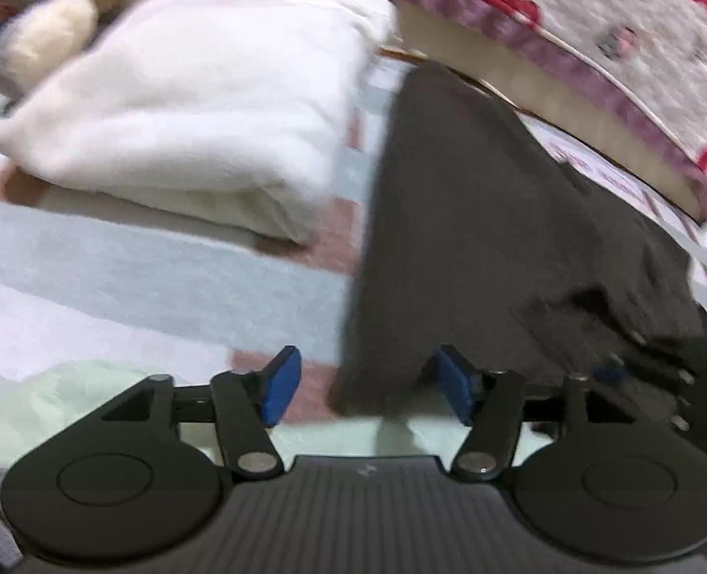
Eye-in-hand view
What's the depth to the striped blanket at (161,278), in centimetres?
19.7
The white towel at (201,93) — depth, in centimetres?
18.2
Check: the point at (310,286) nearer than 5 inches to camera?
No.
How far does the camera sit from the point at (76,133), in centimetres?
16.3
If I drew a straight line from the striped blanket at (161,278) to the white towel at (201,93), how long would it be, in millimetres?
109
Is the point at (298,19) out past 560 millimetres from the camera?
No.
